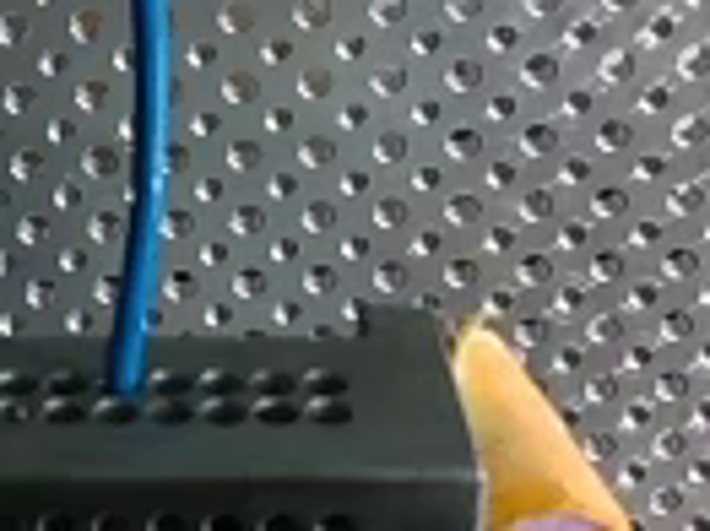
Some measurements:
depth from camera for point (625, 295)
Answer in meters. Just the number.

0.480

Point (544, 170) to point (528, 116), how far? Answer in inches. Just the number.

0.7

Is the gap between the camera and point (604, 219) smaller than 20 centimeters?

no

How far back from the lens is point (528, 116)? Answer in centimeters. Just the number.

45.1

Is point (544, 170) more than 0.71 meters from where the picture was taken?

no

